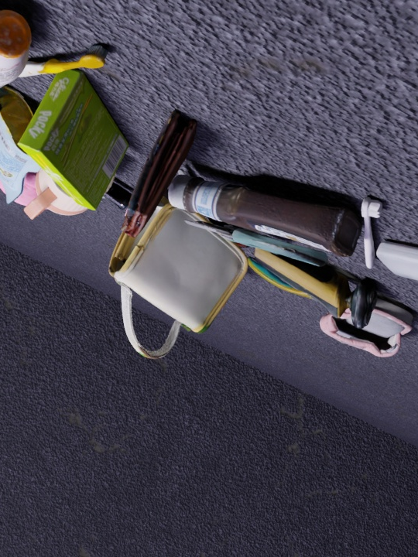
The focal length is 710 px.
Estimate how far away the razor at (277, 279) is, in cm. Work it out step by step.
Edge pixels: (248, 259), (309, 299)
Actual size parallel to the image plane ≈ 10.6 cm
Apparent size = √((309 − 248)² + (299 − 259)²) = 73 px
Depth = focal length × actual size ÷ apparent size = 710 × 10.6 ÷ 73 = 103.1 cm
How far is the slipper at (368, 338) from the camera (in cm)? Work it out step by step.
Edge pixels: (321, 317), (400, 348)
Actual size parallel to the image plane ≈ 12.2 cm
Apparent size = √((400 − 321)² + (348 − 317)²) = 85 px
Depth = focal length × actual size ÷ apparent size = 710 × 12.2 ÷ 85 = 101.9 cm
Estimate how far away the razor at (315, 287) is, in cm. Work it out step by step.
Edge pixels: (254, 248), (373, 309)
Actual size parallel to the image plane ≈ 16.6 cm
Apparent size = √((373 − 254)² + (309 − 248)²) = 134 px
Depth = focal length × actual size ÷ apparent size = 710 × 16.6 ÷ 134 = 88.0 cm
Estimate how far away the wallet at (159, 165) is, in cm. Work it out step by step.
Edge pixels: (189, 116), (124, 233)
Actual size parallel to the image plane ≈ 12.6 cm
Apparent size = √((189 − 124)² + (233 − 116)²) = 134 px
Depth = focal length × actual size ÷ apparent size = 710 × 12.6 ÷ 134 = 66.8 cm
